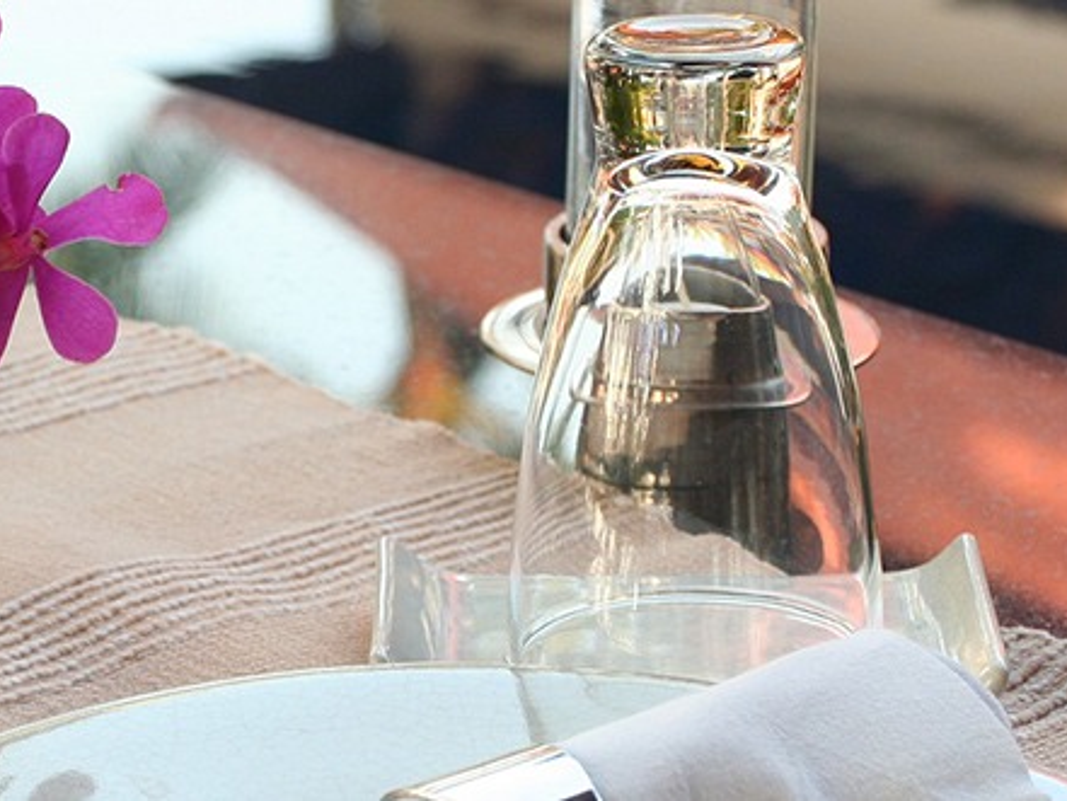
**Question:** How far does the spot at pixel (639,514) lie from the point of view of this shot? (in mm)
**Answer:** 857 mm.

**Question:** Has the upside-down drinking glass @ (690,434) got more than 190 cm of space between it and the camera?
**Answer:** Nope.

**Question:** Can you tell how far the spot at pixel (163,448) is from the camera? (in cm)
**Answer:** 103.6 cm.

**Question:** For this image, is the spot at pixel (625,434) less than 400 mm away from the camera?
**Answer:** Nope.

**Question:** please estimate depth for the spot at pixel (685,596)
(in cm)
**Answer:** 86.2 cm.

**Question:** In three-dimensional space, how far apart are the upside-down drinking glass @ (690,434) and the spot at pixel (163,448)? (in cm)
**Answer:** 20.8 cm.

